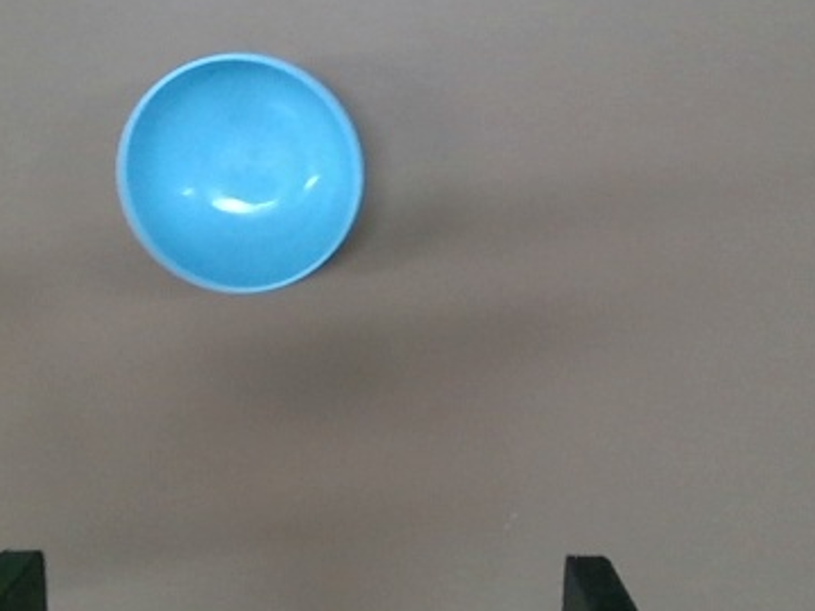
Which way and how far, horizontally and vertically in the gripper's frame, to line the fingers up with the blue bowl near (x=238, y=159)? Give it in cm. 6.5 cm to the left, 8.0 cm up
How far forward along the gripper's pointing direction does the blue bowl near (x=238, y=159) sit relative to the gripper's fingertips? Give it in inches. 14.5 in
